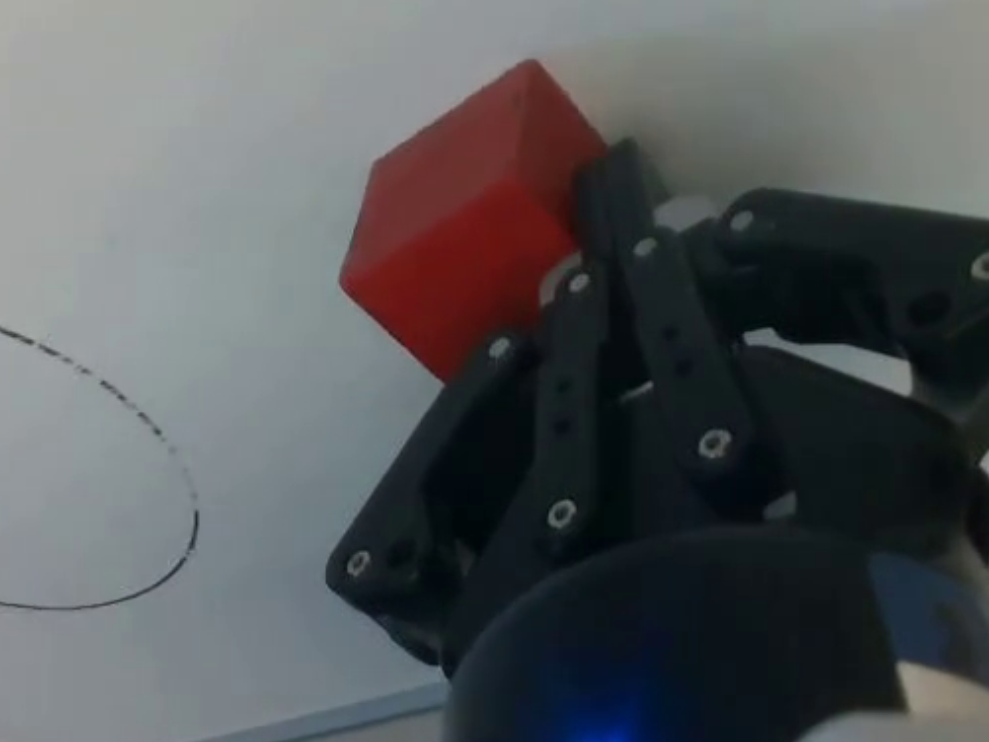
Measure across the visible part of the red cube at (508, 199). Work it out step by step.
Physical size ≈ 6.7 cm
Edges: (369, 311), (594, 131)
Size in the image = √((594 - 369)² + (311 - 131)²) = 288 px
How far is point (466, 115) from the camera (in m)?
0.266
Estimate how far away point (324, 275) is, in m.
0.319
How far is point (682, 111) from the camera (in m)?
0.274
